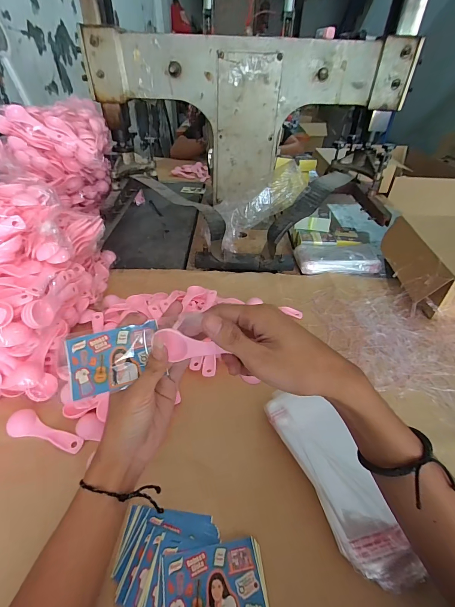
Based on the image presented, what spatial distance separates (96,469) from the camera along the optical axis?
26.4cm

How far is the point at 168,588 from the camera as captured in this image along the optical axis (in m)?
0.268

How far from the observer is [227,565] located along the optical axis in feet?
0.938

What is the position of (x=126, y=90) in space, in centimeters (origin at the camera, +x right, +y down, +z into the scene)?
(-24.9, -52.3, 71.9)

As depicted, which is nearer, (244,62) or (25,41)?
(244,62)

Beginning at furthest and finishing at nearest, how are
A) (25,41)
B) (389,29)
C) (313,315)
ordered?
1. (25,41)
2. (389,29)
3. (313,315)

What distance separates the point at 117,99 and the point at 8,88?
97.3 centimetres

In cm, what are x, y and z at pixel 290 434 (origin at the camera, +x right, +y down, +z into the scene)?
(8.1, 16.7, 37.2)

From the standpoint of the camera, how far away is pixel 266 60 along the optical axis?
678 millimetres

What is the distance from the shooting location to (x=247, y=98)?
2.383 feet

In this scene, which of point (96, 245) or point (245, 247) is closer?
point (96, 245)

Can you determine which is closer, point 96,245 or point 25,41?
point 96,245

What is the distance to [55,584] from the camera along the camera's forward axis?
0.770 feet

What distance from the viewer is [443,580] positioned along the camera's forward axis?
23.8cm

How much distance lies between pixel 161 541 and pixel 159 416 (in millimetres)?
123

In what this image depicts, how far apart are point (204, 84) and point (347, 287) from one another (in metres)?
0.595

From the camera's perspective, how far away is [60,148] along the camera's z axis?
0.634 meters

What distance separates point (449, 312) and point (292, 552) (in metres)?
0.517

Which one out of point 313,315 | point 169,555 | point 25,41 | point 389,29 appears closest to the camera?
point 169,555

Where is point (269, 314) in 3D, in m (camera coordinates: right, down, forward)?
(0.035, 0.009, 0.243)

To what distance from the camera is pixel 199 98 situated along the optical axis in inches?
28.68

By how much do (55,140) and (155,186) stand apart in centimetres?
25.6

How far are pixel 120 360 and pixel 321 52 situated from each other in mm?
811
